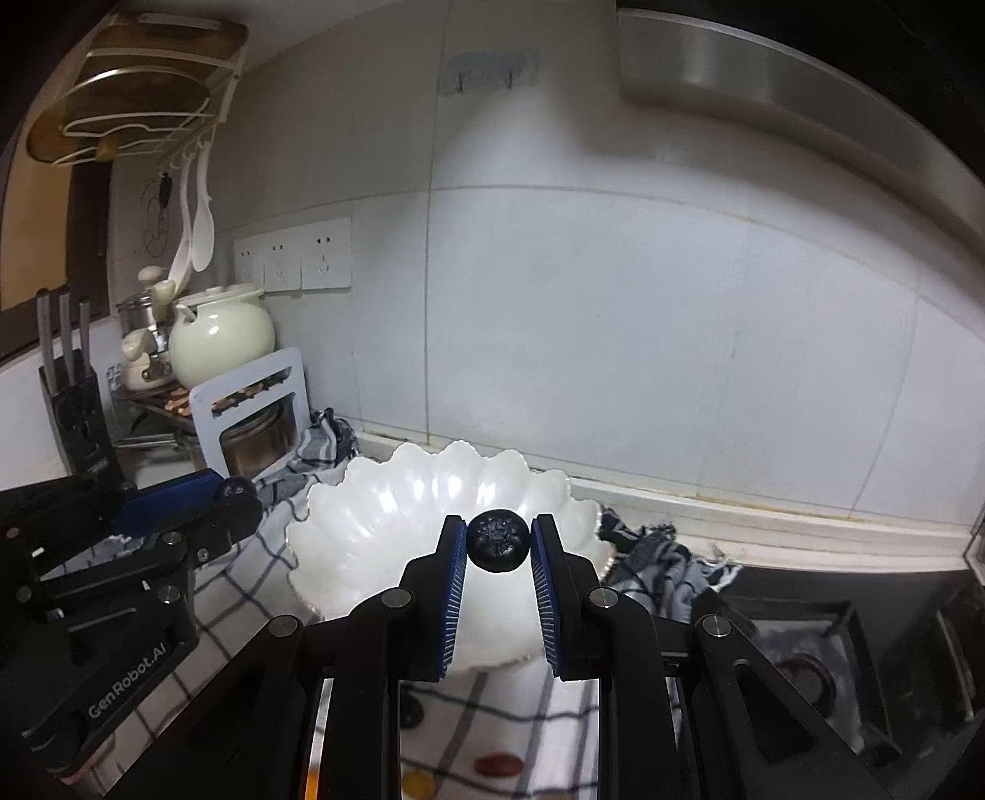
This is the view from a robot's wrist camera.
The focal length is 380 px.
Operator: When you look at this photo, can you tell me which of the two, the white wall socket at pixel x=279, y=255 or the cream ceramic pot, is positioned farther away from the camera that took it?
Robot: the white wall socket
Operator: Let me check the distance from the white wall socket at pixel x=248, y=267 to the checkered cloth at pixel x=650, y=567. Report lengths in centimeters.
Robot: 66.8 centimetres
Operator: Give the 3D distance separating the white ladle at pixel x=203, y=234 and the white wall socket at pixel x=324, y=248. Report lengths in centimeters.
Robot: 18.2 centimetres
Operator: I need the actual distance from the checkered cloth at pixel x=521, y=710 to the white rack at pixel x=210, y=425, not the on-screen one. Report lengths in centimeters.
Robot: 40.7 centimetres
